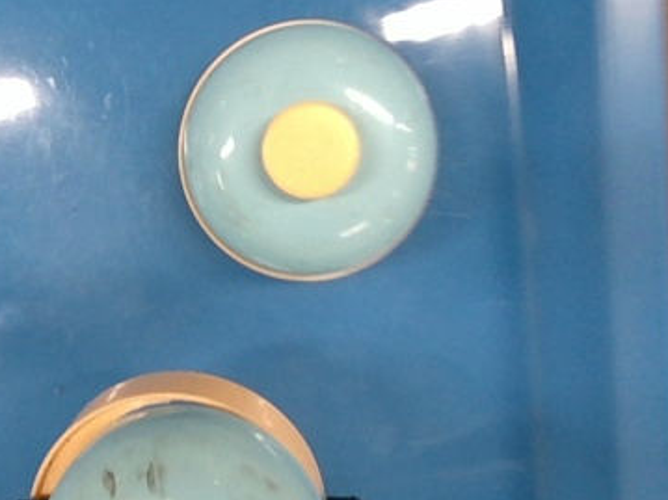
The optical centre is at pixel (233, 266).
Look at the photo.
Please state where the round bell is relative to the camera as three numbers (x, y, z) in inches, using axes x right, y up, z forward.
(0.6, 0.9, 5.8)
